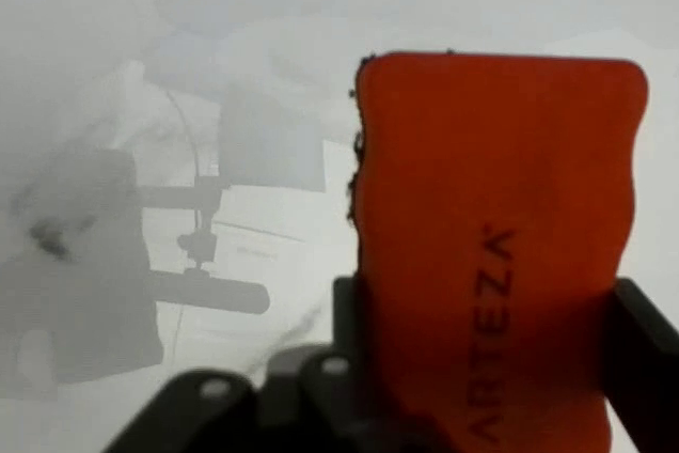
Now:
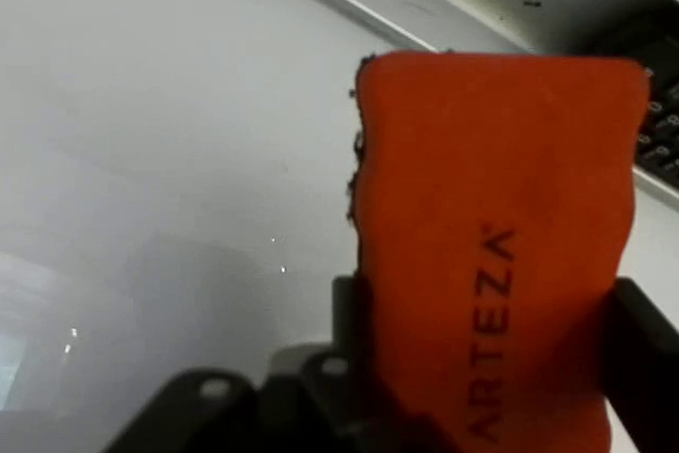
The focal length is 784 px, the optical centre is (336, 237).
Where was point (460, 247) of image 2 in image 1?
moved
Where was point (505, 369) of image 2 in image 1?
moved
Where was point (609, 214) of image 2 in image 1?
moved
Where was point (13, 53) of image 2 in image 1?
out of view
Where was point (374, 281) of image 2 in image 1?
on the gripper
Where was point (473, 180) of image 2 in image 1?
moved
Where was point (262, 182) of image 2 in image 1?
out of view
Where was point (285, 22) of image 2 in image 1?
out of view
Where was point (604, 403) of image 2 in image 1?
on the gripper
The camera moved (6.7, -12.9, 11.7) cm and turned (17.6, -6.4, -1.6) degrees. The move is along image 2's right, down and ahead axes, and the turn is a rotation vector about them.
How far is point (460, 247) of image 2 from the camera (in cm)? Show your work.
In image 1: it moved, so can't triangulate
Depth ~ 14.6 cm
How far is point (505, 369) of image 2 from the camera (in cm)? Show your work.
In image 1: it moved, so can't triangulate
Depth ~ 15.2 cm
